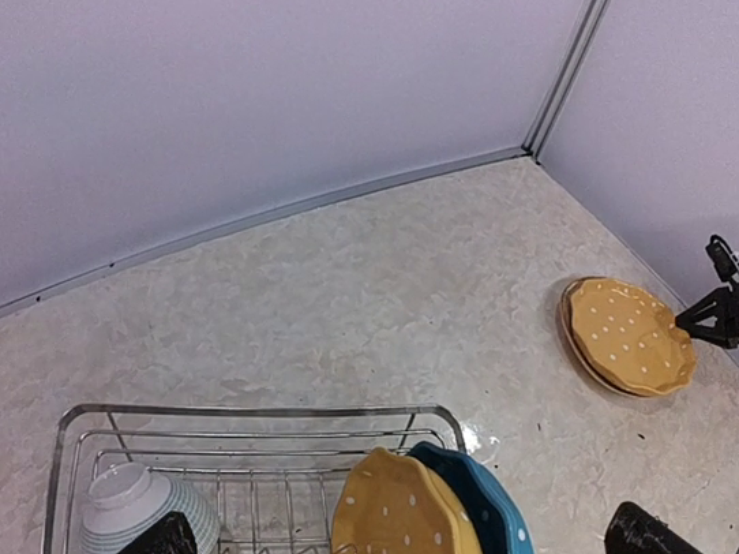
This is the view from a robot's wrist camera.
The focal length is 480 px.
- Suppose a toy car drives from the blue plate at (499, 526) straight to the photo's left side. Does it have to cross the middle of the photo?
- Yes.
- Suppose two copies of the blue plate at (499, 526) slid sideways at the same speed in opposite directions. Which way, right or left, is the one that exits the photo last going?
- Left.
